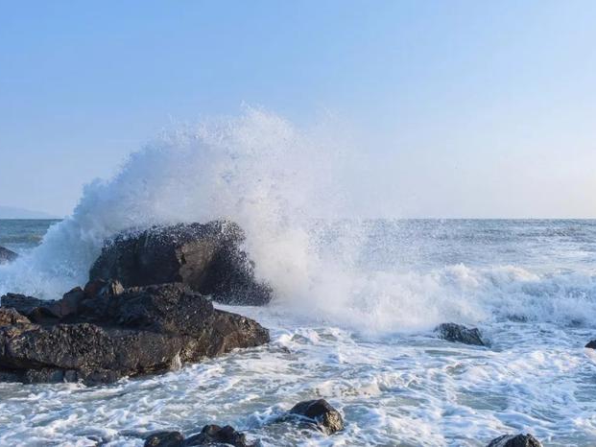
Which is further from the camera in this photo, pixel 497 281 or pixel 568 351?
pixel 497 281

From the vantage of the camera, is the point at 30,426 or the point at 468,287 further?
the point at 468,287

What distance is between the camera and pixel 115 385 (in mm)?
5781

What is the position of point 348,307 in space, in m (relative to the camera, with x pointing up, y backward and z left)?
(-1.53, -10.23, -0.92)

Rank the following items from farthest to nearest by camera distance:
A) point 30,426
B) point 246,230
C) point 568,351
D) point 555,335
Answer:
point 246,230 → point 555,335 → point 568,351 → point 30,426

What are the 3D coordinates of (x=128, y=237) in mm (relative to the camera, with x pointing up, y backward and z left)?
(-262, -10506, 3193)

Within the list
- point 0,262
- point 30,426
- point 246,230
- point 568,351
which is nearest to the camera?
point 30,426

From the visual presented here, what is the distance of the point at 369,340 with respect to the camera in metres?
8.35

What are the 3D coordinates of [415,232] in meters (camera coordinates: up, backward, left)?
(-0.53, -32.78, -6.81)

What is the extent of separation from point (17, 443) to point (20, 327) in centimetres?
212

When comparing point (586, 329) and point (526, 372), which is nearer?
point (526, 372)

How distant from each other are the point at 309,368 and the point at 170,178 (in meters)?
6.55

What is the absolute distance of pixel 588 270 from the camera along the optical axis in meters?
16.0

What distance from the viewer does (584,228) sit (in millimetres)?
42878

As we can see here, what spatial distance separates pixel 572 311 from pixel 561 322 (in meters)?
0.61

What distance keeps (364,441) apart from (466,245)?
75.8 feet

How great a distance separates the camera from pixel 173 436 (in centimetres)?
414

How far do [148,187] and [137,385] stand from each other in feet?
21.5

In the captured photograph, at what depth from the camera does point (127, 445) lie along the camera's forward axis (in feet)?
13.7

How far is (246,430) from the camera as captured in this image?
4.52 meters

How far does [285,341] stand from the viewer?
782cm

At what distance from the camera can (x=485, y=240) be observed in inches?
1155

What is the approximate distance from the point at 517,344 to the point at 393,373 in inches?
120
